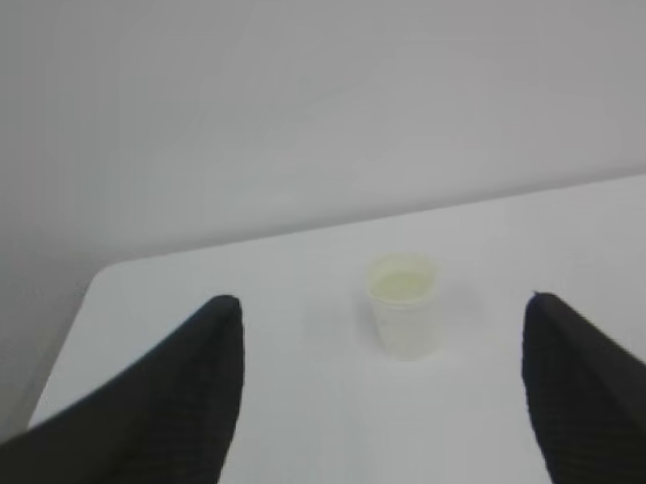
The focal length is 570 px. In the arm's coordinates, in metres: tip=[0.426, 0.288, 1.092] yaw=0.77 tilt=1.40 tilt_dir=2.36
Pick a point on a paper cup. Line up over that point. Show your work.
Paper cup: at (403, 305)
Spot straight below the gripper: below the picture
Offset right in the picture ~ 0.002 m
Offset up in the picture ~ 0.265 m
Picture right, in the arm's axes = (cos(yaw), sin(yaw)) = (cos(0.77), sin(0.77)) = (0.718, 0.696)
Picture up, in the arm's axes = (-sin(yaw), cos(yaw)) = (-0.696, 0.718)
Move = offset right * picture right + offset up * picture up = 0.002 * (0.718, 0.696) + 0.265 * (-0.696, 0.718) = (-0.183, 0.192) m
New position = tip + move = (0.426, 0.288) + (-0.183, 0.192) = (0.243, 0.480) m
Length of the move = sqrt((-0.183)**2 + 0.192**2) = 0.265 m
Lined up to begin with (within 0.02 m)? 0.265 >= 0.02, so no
